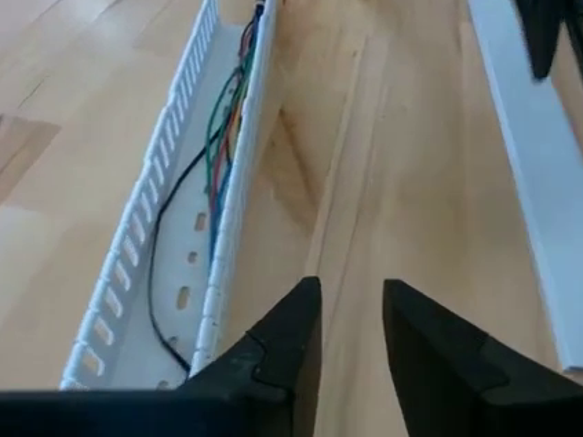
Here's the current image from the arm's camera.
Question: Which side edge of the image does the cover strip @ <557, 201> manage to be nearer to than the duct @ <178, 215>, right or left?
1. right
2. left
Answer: 1.

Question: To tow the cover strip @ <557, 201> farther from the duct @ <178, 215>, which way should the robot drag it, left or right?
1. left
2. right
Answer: 2.

